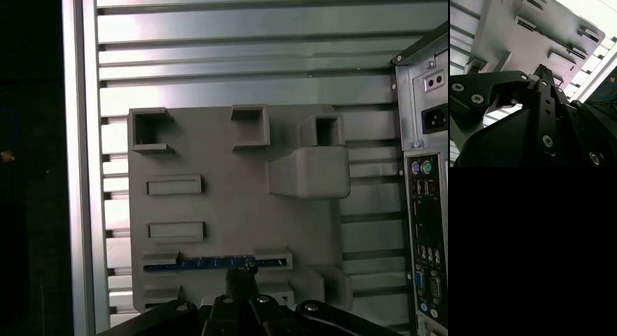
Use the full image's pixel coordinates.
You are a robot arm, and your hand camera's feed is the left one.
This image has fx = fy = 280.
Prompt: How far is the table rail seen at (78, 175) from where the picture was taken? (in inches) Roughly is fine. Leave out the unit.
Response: 11

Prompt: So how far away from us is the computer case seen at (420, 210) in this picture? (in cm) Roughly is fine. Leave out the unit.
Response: 27

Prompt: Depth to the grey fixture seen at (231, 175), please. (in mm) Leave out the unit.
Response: 286

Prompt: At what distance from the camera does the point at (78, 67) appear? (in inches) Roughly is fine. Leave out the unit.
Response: 12

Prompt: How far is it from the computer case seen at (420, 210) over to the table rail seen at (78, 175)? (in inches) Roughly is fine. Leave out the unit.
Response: 14

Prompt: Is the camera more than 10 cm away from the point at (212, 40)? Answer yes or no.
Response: yes

